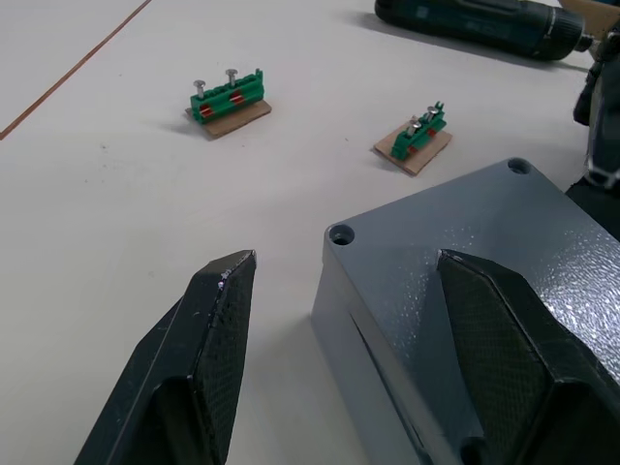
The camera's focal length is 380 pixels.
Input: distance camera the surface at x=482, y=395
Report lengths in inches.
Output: 2.8
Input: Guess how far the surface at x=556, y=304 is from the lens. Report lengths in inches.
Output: 3.7
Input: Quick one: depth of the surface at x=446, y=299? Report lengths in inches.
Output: 3.7
